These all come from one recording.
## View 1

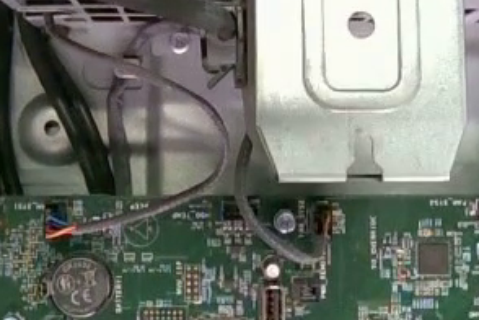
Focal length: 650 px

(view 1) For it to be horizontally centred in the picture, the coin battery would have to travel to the right.
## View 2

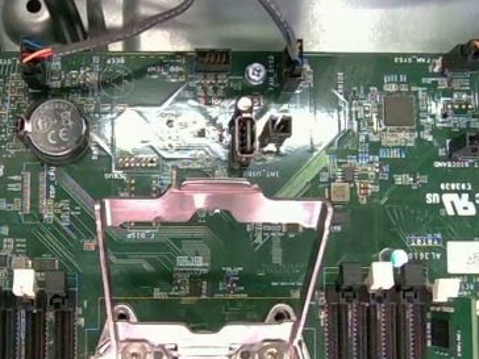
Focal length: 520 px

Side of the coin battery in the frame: left.
